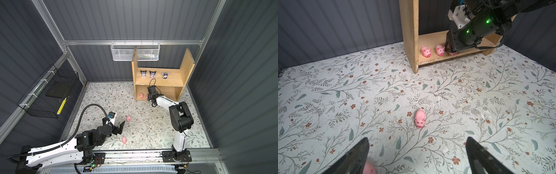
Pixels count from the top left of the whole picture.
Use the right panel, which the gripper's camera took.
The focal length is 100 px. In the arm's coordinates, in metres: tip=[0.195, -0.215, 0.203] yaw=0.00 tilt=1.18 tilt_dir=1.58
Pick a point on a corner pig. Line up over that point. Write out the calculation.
Corner pig: pixel (426, 51)
Where the gripper would land: (417, 164)
Error right in the picture ≈ 0.037 m
Error up in the picture ≈ 0.316 m
Picture right, in the arm's axes = (cos(yaw), sin(yaw)) = (cos(0.00), sin(0.00)) = (1.000, 0.000)
Picture up, in the arm's axes = (-sin(yaw), cos(yaw)) = (0.000, 1.000)
Move = error right × picture right + error up × picture up = 0.037 × (1.000, 0.000) + 0.316 × (0.000, 1.000) = (0.037, 0.316) m
Target = tip + move = (0.195, -0.215) + (0.037, 0.316) = (0.232, 0.101) m
Distance to move = √(0.037² + 0.316²) = 0.318 m
Lined up already (within 0.02 m)? 0.318 ≥ 0.02, so no
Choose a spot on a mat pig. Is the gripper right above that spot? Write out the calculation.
Mat pig: pixel (420, 118)
Where the gripper would land: (417, 164)
Error right in the picture ≈ 0.009 m
Error up in the picture ≈ 0.098 m
Picture right, in the arm's axes = (cos(yaw), sin(yaw)) = (cos(0.00), sin(0.00)) = (1.000, 0.000)
Picture up, in the arm's axes = (-sin(yaw), cos(yaw)) = (0.000, 1.000)
Move = error right × picture right + error up × picture up = 0.009 × (1.000, 0.000) + 0.098 × (0.000, 1.000) = (0.009, 0.098) m
Target = tip + move = (0.195, -0.215) + (0.009, 0.098) = (0.204, -0.117) m
Distance to move = √(0.009² + 0.098²) = 0.098 m
Lined up (within 0.02 m)? 0.098 ≥ 0.02, so no
